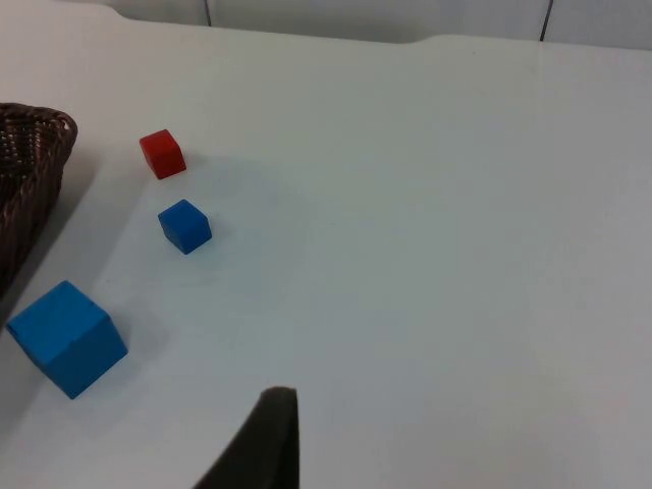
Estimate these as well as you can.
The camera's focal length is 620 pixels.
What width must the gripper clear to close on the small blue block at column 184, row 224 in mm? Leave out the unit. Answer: 36
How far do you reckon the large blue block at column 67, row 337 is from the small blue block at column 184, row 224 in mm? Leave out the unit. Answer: 136
